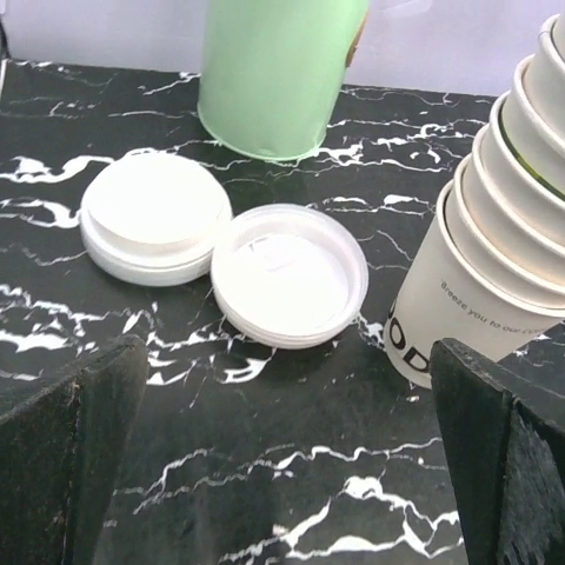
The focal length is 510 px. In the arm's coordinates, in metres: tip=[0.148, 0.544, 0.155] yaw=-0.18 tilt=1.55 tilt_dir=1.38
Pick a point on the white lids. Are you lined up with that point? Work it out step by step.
White lids: at (155, 215)
Where the gripper would land, going straight down: (228, 487)
Gap right in the picture ≈ -0.058 m
Gap up in the picture ≈ 0.140 m
Picture right, in the arm's axes = (cos(yaw), sin(yaw)) = (cos(-0.18), sin(-0.18)) = (0.984, -0.179)
Picture up, in the arm's axes = (-sin(yaw), cos(yaw)) = (0.179, 0.984)
Move = gap right × picture right + gap up × picture up = -0.058 × (0.984, -0.179) + 0.140 × (0.179, 0.984) = (-0.032, 0.148) m
Goal = tip + move = (0.148, 0.544) + (-0.032, 0.148) = (0.116, 0.692) m
Distance to move = √((-0.032)² + 0.148²) = 0.151 m
Lined up (within 0.02 m)? 0.151 ≥ 0.02, so no
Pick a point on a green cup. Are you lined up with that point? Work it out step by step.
Green cup: at (277, 82)
Where the gripper would land, going straight down: (228, 487)
Gap right in the picture ≈ 0.003 m
Gap up in the picture ≈ 0.245 m
Picture right, in the arm's axes = (cos(yaw), sin(yaw)) = (cos(-0.18), sin(-0.18)) = (0.984, -0.179)
Picture up, in the arm's axes = (-sin(yaw), cos(yaw)) = (0.179, 0.984)
Move = gap right × picture right + gap up × picture up = 0.003 × (0.984, -0.179) + 0.245 × (0.179, 0.984) = (0.047, 0.241) m
Goal = tip + move = (0.148, 0.544) + (0.047, 0.241) = (0.195, 0.785) m
Distance to move = √(0.047² + 0.241²) = 0.246 m
Lined up (within 0.02 m)? 0.246 ≥ 0.02, so no
